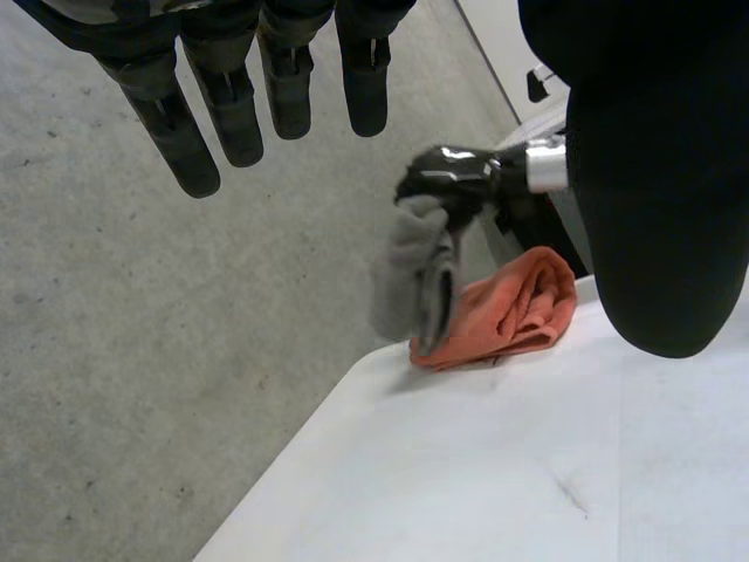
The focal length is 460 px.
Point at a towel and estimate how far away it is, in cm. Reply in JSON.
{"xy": [516, 310], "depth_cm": 60.0}
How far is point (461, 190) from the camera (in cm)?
51.4
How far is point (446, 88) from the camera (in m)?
1.917
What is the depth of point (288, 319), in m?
0.873
